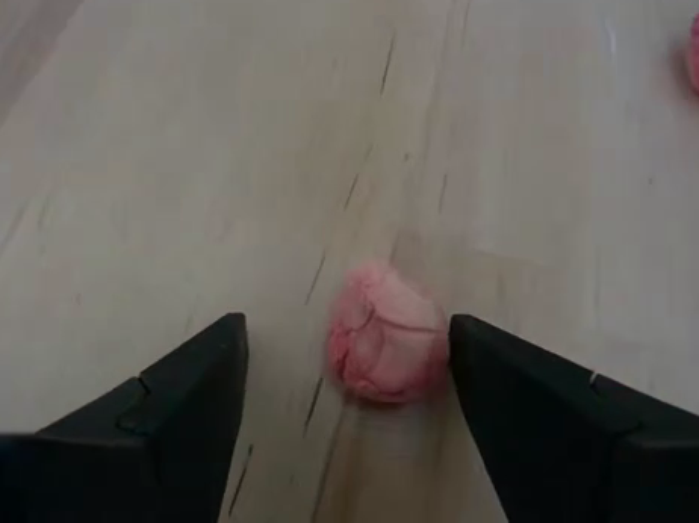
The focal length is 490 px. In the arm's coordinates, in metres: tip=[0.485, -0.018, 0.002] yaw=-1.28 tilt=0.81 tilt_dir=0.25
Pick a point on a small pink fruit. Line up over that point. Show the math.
Small pink fruit: at (385, 339)
Going straight down, the gripper lands at: (349, 340)
Error right in the picture ≈ 0.005 m
Error up in the picture ≈ -0.003 m
Picture right, in the arm's axes = (cos(yaw), sin(yaw)) = (cos(-1.28), sin(-1.28)) = (0.287, -0.958)
Picture up, in the arm's axes = (-sin(yaw), cos(yaw)) = (0.958, 0.287)
Move = error right · picture right + error up · picture up = 0.005 · (0.287, -0.958) + (-0.003) · (0.958, 0.287) = (-0.001, -0.006) m
Target = tip + move = (0.485, -0.018) + (-0.001, -0.006) = (0.484, -0.024) m
Length of the move = √((-0.001)² + (-0.006)²) = 0.006 m
Lined up already (within 0.02 m)? 0.006 < 0.02, so yes
